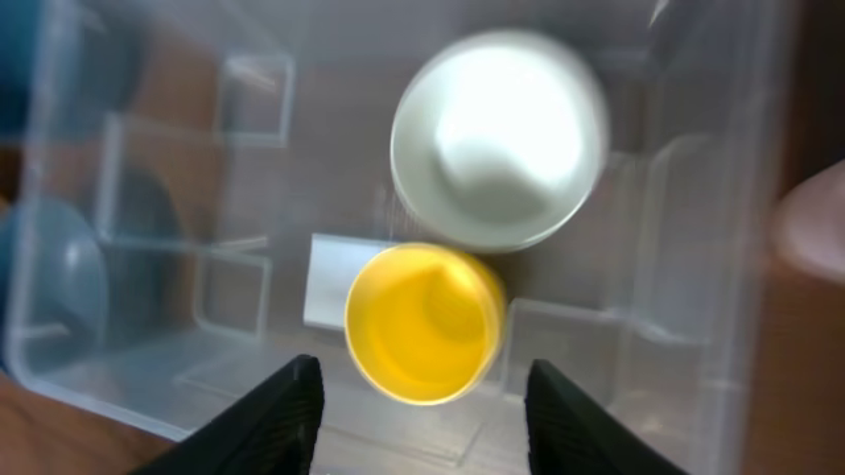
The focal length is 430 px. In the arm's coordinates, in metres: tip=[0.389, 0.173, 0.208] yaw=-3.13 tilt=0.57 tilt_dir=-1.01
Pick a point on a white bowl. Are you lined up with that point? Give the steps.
White bowl: at (499, 137)
Spot straight below the gripper: (519, 300)
Error right in the image ≈ -0.006 m
Error up in the image ≈ 0.102 m
Image right, in the arm's axes = (cos(yaw), sin(yaw)) = (cos(-3.13), sin(-3.13)) = (-1.000, -0.012)
Image up, in the arm's axes = (-sin(yaw), cos(yaw)) = (0.012, -1.000)
Move = error right * image right + error up * image up = -0.006 * (-1.000, -0.012) + 0.102 * (0.012, -1.000) = (0.007, -0.102) m
Target = tip + move = (0.389, 0.173) + (0.007, -0.102) = (0.396, 0.071) m
Distance to move = sqrt(0.007^2 + (-0.102)^2) = 0.102 m
Lined up (within 0.02 m)? 0.102 >= 0.02, so no
